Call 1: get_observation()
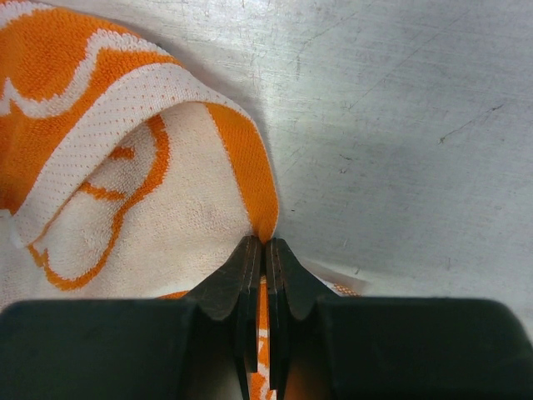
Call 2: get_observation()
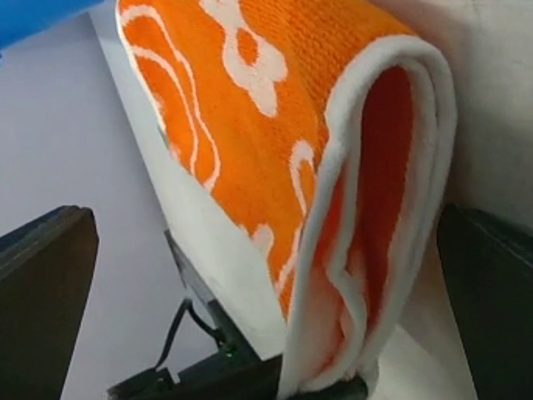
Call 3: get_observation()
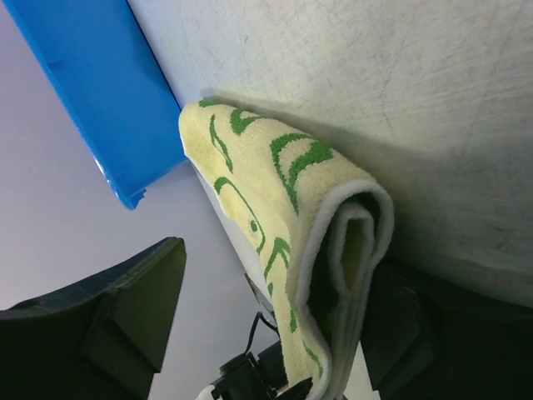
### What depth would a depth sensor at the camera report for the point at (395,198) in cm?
10.9

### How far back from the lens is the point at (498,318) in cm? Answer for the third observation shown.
5.0

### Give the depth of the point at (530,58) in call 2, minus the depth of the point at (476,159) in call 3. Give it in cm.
3.3

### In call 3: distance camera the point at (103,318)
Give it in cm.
7.1

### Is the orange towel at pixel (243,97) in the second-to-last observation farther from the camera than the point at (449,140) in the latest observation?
Yes.

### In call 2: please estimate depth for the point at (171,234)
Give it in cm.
82.2

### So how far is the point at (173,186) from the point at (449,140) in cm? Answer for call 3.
71.1

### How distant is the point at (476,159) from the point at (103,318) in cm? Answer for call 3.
9.0

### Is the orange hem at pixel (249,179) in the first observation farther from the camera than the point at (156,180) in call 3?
No.

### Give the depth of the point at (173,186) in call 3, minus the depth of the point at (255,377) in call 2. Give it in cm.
57.3

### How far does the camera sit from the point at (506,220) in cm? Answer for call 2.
13.5

